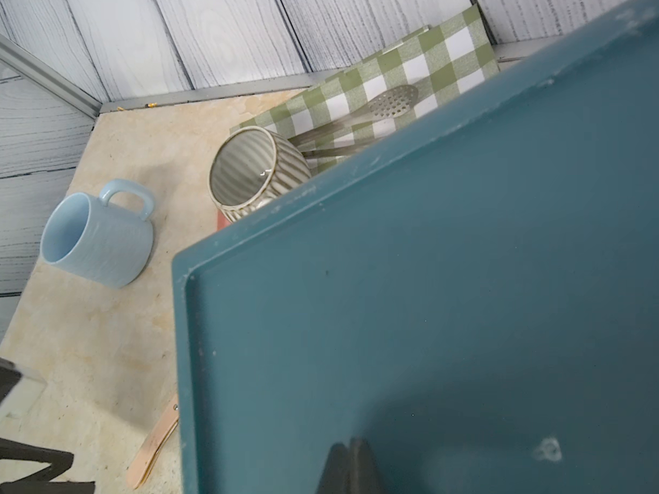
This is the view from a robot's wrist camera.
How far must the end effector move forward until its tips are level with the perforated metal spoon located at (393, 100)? 36.0 cm
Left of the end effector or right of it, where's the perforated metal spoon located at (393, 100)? Right
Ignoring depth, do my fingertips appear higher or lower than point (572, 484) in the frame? Higher
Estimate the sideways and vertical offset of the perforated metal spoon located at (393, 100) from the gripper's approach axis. 3.9 cm right; 3.2 cm up
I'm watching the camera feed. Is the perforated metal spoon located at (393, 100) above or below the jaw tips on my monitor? Above
